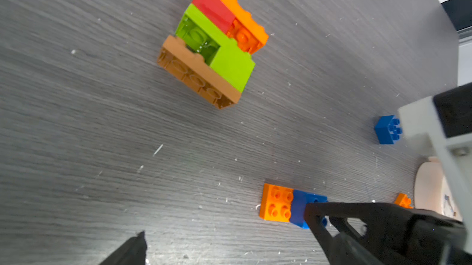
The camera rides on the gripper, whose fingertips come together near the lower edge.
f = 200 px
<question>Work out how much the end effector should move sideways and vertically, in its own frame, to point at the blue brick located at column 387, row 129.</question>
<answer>Move the gripper 0.232 m right and 0.040 m down.</answer>
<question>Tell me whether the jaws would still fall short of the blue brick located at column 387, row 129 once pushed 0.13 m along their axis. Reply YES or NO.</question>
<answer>YES.</answer>
